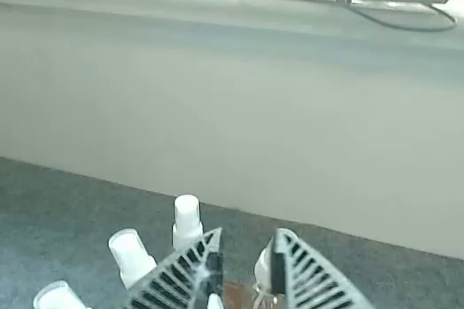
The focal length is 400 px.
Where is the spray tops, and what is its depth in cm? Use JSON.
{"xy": [186, 213], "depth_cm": 28.7}
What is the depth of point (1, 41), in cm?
52.8
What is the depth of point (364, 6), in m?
0.331
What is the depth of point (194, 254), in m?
0.112
